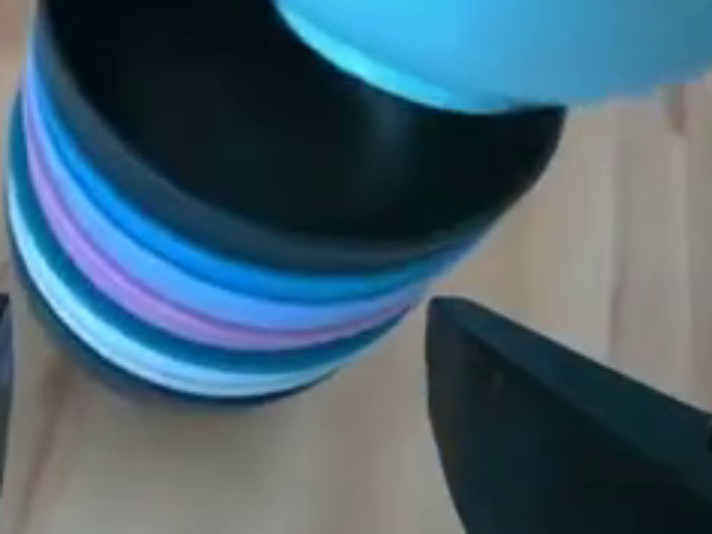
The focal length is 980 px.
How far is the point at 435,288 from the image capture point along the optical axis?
0.512 m

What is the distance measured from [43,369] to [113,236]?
153 mm

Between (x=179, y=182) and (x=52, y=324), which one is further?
(x=52, y=324)

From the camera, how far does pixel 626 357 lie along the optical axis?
0.544 meters

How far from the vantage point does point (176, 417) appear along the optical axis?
0.425m

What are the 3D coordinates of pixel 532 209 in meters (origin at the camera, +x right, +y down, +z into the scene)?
(0.091, -0.032, 0.562)

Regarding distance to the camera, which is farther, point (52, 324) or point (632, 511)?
point (52, 324)

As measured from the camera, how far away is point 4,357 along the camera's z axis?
0.097 m

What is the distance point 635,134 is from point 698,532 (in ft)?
1.884

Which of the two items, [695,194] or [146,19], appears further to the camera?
[695,194]

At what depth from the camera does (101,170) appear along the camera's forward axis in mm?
262

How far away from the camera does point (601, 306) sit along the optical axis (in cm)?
55.2

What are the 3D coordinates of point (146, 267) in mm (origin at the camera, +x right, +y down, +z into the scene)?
(-62, 0, 282)

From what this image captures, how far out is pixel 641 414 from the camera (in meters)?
0.084

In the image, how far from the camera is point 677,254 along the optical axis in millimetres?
591

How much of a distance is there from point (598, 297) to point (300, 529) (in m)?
0.216

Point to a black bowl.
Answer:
(306, 128)

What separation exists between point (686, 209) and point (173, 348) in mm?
384
